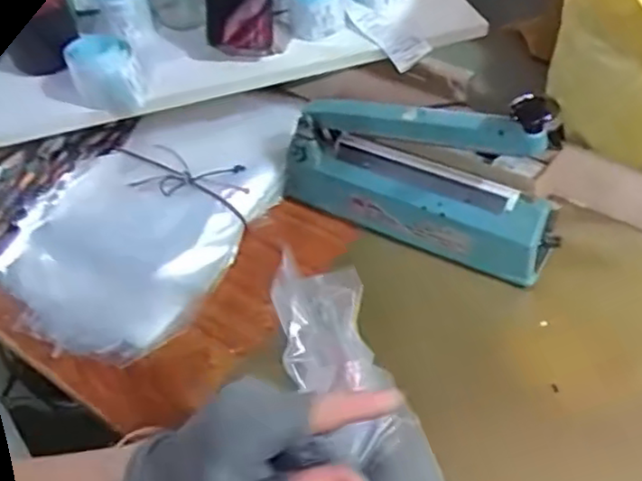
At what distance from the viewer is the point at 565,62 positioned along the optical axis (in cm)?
73.1

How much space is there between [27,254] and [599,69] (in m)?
0.625

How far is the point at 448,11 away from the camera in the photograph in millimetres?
832

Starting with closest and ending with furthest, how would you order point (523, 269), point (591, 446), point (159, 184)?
point (523, 269), point (159, 184), point (591, 446)

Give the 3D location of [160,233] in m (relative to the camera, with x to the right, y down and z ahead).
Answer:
(-0.168, -0.008, 0.720)

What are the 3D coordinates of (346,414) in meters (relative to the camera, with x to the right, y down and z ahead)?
(0.012, 0.080, 0.312)

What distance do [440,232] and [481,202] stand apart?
0.054 m

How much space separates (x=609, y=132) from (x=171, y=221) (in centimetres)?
47.9

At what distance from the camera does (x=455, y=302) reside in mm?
1013

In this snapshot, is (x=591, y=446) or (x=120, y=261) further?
(x=591, y=446)

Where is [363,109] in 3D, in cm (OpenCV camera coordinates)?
(4.4, -13.5, 70.0)

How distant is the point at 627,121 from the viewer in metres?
0.689

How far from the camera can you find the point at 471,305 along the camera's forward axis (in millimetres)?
1006

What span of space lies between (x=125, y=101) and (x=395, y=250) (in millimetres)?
425

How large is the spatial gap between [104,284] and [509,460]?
2.371 ft

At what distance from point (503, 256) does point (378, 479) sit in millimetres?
352

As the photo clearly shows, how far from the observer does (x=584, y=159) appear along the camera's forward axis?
0.720m

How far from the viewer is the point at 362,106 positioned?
27.59 inches

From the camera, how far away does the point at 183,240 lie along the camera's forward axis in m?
0.711

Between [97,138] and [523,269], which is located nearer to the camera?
[523,269]

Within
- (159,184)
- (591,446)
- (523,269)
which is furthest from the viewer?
(591,446)

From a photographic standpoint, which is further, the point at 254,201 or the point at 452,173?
the point at 254,201

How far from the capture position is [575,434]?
3.296 feet
